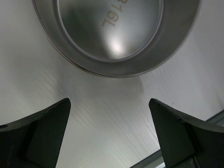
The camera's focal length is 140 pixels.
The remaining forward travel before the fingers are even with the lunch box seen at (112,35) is 4.7 centimeters.
